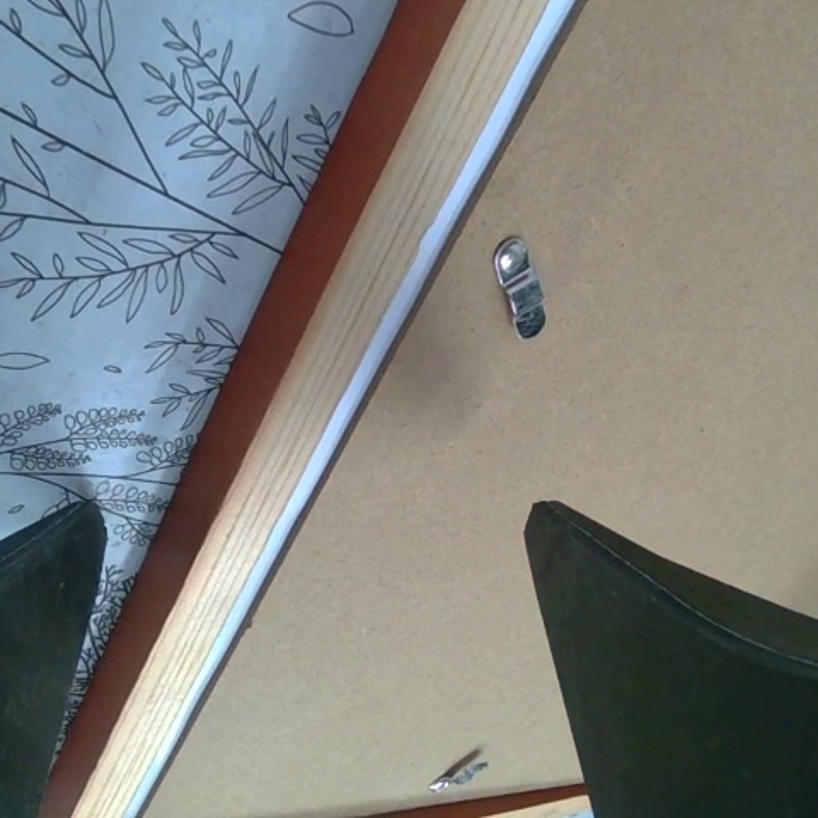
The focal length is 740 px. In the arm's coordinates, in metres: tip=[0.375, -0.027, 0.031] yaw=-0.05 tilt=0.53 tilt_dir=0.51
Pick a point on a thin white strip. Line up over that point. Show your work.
Thin white strip: pixel (428, 247)
Going straight down, the gripper lands at: (302, 486)
Gap right in the picture ~ 0.026 m
Gap up in the picture ~ 0.048 m
Picture right, in the arm's axes = (cos(yaw), sin(yaw)) = (cos(-0.05), sin(-0.05)) = (0.999, -0.050)
Picture up, in the arm's axes = (-sin(yaw), cos(yaw)) = (0.050, 0.999)
Move = gap right * picture right + gap up * picture up = 0.026 * (0.999, -0.050) + 0.048 * (0.050, 0.999) = (0.028, 0.047) m
Goal = tip + move = (0.375, -0.027) + (0.028, 0.047) = (0.403, 0.020) m
Distance to move = sqrt(0.028**2 + 0.047**2) = 0.055 m
Lined up before moving (within 0.02 m)? 0.055 >= 0.02, so no
